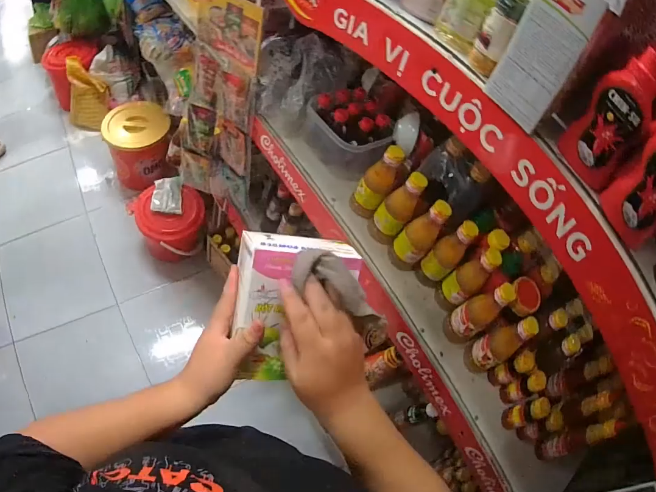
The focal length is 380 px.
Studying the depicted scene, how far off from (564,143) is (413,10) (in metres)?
0.26

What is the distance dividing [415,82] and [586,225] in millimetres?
261

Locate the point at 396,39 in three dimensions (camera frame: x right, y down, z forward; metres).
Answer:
(0.098, -0.251, 0.412)

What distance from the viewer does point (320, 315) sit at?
12.81 inches

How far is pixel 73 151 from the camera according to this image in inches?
65.71

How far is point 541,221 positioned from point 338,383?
0.27 metres

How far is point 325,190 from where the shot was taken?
717mm

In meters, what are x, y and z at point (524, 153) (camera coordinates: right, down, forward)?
(0.212, -0.089, 0.347)

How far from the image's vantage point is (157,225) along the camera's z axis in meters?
1.32

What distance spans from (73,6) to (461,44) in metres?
2.30

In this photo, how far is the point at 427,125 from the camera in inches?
25.39

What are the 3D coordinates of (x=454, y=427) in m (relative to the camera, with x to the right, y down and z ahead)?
(0.242, 0.323, 0.591)

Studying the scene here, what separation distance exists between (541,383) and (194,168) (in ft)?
3.25

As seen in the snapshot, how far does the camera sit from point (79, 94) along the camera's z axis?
1.61m

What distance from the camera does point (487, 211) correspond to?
2.105 ft

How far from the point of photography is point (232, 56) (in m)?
0.71

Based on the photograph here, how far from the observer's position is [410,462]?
340 mm

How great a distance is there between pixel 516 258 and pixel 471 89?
0.33 meters
